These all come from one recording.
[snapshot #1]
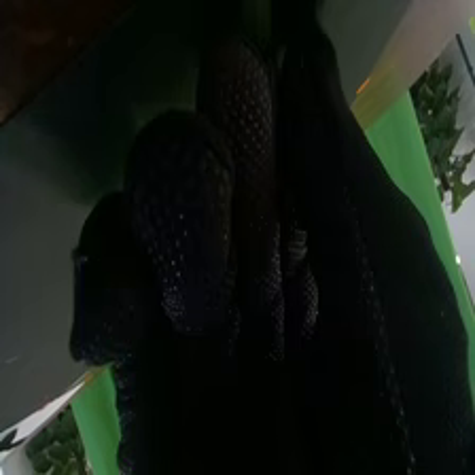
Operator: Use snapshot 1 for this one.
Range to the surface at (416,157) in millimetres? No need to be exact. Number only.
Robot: 1155
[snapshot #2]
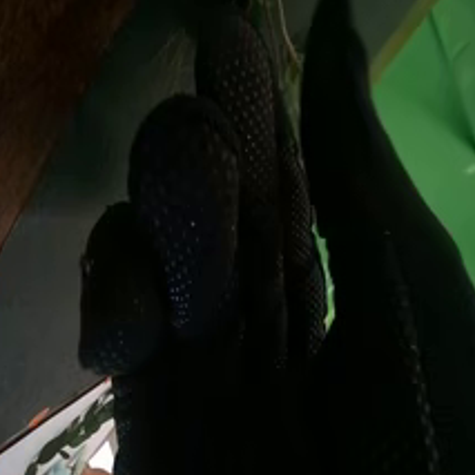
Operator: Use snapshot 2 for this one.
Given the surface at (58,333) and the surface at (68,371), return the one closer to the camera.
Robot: surface at (58,333)
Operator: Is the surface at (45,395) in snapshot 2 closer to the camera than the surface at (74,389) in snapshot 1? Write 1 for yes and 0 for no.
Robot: 1
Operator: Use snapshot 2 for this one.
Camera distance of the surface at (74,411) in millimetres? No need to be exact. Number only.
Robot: 251
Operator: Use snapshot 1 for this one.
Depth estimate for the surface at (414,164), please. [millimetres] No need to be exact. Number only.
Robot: 1153
